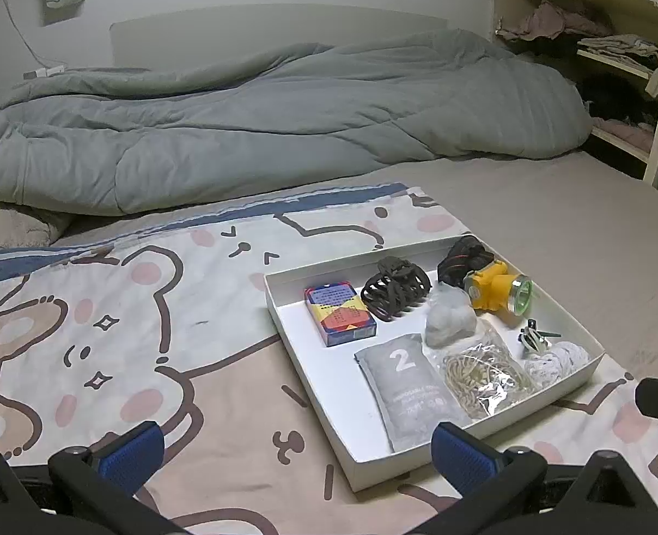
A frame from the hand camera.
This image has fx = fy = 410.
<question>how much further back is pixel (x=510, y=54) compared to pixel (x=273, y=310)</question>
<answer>845 mm</answer>
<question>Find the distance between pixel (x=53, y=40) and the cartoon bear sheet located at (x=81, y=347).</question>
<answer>1066 mm</answer>
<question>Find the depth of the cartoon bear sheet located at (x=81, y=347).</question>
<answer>436 mm</answer>
